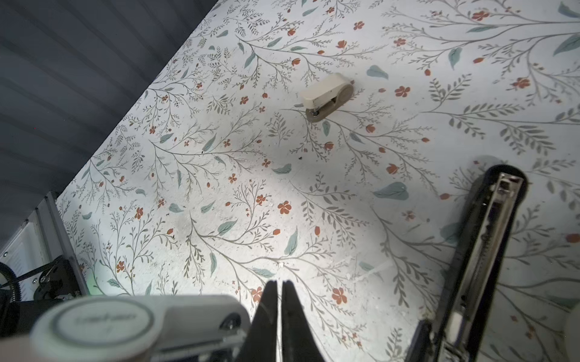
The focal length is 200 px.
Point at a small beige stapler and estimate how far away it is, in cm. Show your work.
Position in the image: (329, 93)
Edge pixels: (306, 109), (349, 81)
Size in the image = sqrt((349 - 306)^2 + (109 - 81)^2) = 51 px
Real size: about 6.2 cm
Depth = focal length * real size / size in the image = 200 * 6.2 / 51 = 24.3 cm
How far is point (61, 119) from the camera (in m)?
0.431
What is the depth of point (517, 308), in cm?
15.7
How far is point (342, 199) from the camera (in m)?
0.232
